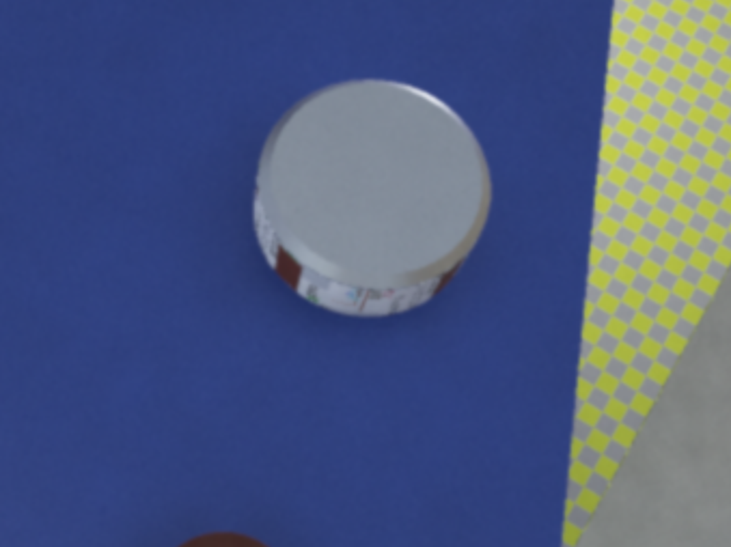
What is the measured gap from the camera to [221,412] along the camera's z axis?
0.378m

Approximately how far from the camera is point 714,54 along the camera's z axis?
1.069 metres

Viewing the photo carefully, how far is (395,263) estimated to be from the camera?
37.4cm

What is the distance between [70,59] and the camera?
42.6 centimetres

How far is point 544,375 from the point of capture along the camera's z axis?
1.325 feet

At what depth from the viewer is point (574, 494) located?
2.876 ft

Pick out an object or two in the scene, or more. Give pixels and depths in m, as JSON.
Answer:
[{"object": "can", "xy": [369, 197], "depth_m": 0.382}]
